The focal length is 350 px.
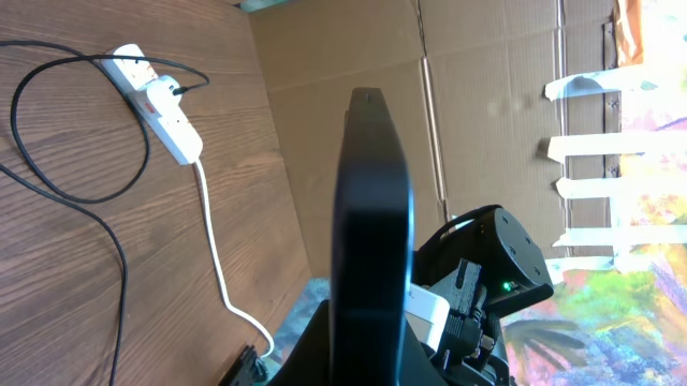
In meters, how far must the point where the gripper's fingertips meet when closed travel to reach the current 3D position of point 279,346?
0.866

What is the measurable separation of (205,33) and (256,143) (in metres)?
0.270

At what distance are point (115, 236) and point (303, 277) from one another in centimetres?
64.0

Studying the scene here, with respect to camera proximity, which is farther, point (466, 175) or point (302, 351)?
point (466, 175)

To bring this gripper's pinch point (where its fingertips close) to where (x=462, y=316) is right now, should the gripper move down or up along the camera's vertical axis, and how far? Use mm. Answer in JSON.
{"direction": "down", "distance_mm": 23}

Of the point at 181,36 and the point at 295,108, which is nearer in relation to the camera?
the point at 181,36

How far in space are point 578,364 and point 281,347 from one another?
0.875 meters

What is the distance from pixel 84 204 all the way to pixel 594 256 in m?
1.127

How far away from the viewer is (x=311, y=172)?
1.033 m

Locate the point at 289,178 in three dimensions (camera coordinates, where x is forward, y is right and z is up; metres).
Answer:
(1.054, -0.167, 0.046)

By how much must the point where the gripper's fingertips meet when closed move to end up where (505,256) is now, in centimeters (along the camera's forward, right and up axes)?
(11.7, 9.9, -0.5)

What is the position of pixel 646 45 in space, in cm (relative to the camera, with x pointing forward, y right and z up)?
(77.2, 67.4, 33.1)

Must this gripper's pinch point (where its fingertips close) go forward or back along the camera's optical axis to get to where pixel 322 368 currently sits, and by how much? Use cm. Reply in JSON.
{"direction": "back", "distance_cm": 3.7}

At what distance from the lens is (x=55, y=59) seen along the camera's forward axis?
17.14 inches

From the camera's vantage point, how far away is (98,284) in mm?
452

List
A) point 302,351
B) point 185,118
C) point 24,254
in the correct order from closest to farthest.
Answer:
point 302,351, point 24,254, point 185,118

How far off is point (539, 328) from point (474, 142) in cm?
59.5

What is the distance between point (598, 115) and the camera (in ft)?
2.718

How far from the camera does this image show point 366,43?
2.916 ft

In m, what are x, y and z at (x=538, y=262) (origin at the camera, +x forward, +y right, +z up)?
(0.242, 0.135, -0.048)

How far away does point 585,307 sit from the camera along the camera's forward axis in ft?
3.198

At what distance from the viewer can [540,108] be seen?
850 mm

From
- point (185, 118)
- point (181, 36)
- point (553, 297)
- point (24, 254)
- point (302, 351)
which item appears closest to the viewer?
point (302, 351)

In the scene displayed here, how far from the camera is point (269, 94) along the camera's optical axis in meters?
0.989

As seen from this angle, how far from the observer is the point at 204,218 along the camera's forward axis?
26.37 inches

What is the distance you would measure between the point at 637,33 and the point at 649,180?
1.139 ft

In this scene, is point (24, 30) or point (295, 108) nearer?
point (24, 30)
